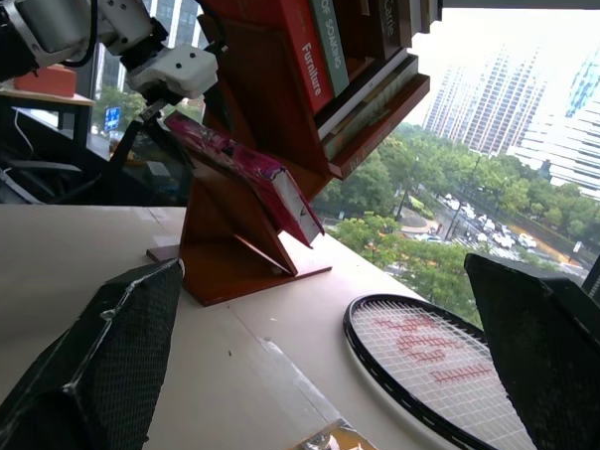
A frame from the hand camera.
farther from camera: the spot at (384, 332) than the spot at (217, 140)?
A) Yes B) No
A) Yes
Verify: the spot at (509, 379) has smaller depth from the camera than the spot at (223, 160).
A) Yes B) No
A) Yes
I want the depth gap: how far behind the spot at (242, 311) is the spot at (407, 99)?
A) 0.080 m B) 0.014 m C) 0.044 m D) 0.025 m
A) 0.080 m
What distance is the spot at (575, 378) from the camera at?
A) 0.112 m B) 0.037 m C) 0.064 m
C) 0.064 m
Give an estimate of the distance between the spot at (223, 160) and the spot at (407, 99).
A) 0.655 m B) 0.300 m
B) 0.300 m
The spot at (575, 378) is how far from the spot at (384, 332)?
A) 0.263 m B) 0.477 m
B) 0.477 m
